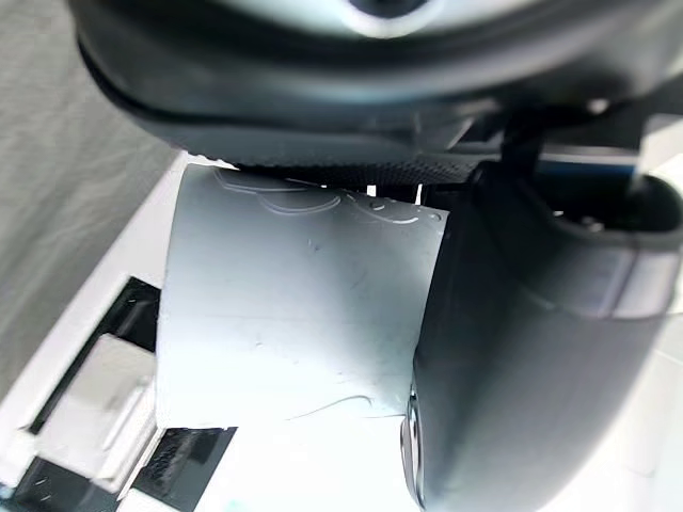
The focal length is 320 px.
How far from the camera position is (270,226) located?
0.07m

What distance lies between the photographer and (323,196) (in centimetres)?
8.1

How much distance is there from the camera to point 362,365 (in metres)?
0.07

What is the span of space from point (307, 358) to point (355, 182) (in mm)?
48

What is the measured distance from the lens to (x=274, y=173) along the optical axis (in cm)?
8.2

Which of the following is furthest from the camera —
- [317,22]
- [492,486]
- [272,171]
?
[272,171]

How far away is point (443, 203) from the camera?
0.10 metres

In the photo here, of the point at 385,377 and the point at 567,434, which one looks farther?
the point at 385,377

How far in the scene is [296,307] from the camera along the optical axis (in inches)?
2.77

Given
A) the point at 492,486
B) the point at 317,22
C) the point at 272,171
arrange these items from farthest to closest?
1. the point at 272,171
2. the point at 492,486
3. the point at 317,22

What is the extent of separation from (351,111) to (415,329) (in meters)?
0.05

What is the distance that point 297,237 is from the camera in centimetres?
7.5

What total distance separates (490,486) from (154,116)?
89mm

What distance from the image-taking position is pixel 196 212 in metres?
0.07

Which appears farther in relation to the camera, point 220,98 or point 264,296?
point 264,296

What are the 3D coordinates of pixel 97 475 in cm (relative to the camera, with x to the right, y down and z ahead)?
(-60.0, 47.3, 72.5)

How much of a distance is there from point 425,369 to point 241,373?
40mm

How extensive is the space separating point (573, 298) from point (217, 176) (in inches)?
3.02

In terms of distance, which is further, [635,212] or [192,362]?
[192,362]

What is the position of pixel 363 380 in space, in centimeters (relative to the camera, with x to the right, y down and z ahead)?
(0.2, 2.5, 7.3)

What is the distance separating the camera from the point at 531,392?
4.8 centimetres

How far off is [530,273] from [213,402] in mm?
69

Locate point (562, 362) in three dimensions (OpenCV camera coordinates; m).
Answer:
(0.029, 0.013, 0.045)
